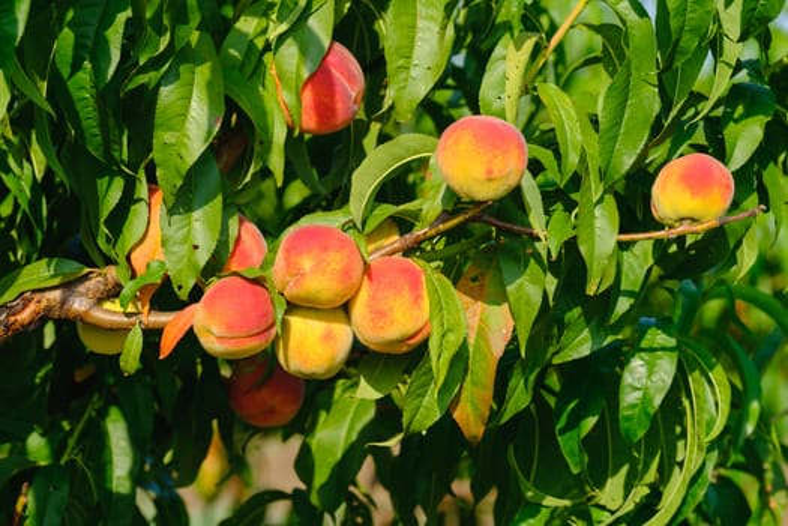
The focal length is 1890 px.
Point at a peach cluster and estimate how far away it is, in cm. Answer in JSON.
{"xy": [344, 301], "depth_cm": 139.2}
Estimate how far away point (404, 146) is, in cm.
140.8
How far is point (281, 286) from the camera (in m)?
1.373
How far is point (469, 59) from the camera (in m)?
1.702
